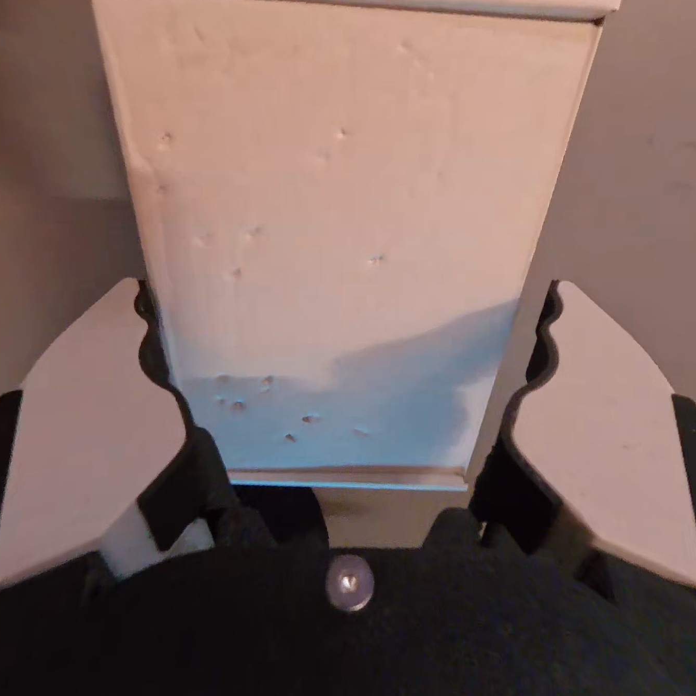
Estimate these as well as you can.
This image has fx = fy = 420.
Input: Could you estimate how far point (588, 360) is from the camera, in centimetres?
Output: 9.0 centimetres
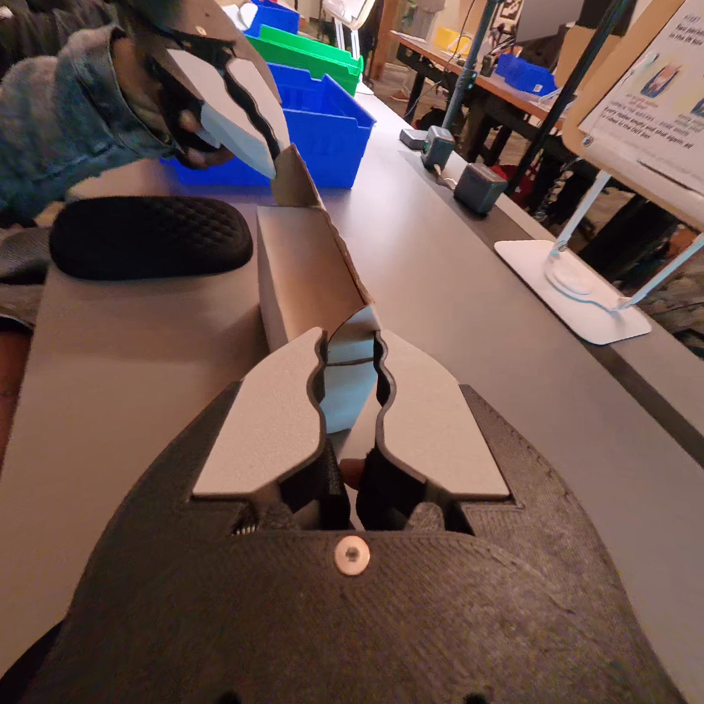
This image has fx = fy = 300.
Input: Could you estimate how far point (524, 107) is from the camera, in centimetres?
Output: 153.1 centimetres
